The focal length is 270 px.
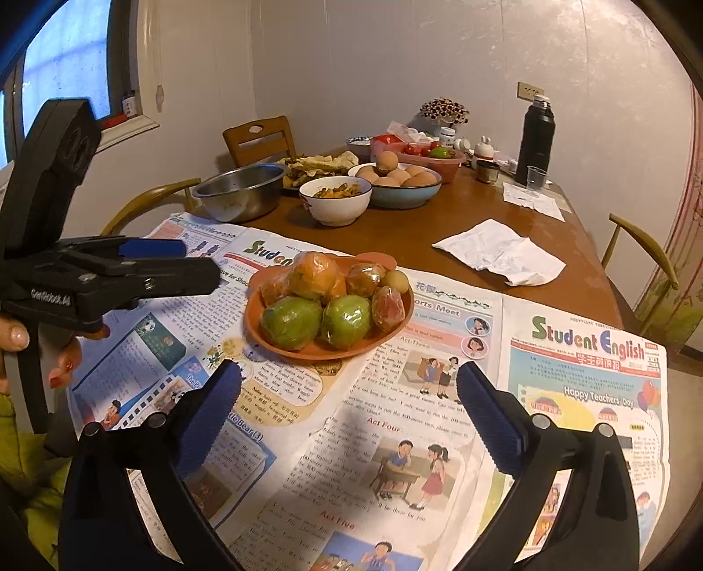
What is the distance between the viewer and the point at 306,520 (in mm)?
124

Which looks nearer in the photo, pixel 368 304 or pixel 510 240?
pixel 368 304

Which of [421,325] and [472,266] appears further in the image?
[472,266]

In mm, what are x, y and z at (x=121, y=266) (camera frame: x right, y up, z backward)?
(-91, 9, -79)

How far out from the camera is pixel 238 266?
336mm

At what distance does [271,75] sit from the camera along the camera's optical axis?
1.04 meters

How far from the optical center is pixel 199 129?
95.7cm

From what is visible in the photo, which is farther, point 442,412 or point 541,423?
point 442,412

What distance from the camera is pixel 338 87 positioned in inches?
39.19

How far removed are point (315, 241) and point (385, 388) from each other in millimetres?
248

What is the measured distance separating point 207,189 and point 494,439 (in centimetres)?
57.1

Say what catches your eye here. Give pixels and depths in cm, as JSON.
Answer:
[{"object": "steel bowl", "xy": [240, 191], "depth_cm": 38.5}, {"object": "black flask", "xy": [535, 139], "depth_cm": 54.3}]

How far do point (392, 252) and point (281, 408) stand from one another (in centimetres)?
24.5

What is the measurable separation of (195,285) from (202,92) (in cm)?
132.8

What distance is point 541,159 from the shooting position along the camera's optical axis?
1.859 ft

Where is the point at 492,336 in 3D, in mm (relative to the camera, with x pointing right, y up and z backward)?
(143, -46, -239)

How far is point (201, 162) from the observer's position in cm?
105.1

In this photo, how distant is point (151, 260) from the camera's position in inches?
3.80
